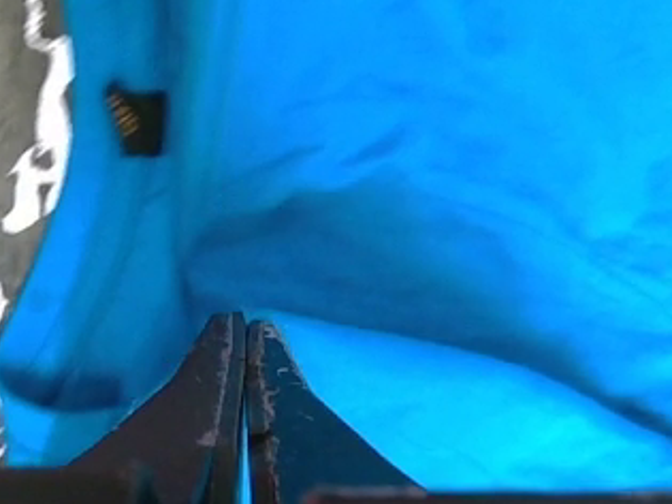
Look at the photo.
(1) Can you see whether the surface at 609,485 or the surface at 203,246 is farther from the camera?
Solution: the surface at 609,485
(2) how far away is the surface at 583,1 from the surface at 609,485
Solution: approx. 14.9 centimeters
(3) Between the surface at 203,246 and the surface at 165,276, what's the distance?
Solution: approx. 1.4 centimeters
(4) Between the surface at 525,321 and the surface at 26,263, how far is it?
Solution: approx. 14.8 centimeters
